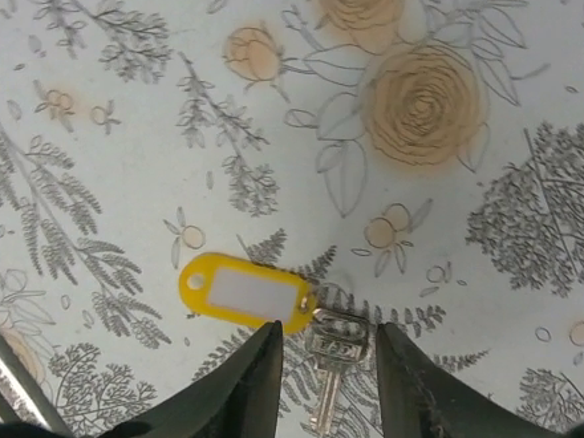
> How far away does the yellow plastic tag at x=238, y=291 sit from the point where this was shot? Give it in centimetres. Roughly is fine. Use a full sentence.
The distance from the camera to the yellow plastic tag at x=238, y=291 is 19 centimetres.
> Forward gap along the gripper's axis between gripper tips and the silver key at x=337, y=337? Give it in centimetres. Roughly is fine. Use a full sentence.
Moving straight along its axis, the tool tip reaches the level of the silver key at x=337, y=337 after 2 centimetres.
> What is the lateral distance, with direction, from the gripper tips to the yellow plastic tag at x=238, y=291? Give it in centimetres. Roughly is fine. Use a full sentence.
To be in line with the yellow plastic tag at x=238, y=291, the fingertips should slide 3 centimetres left.
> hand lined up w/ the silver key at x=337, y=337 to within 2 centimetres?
no
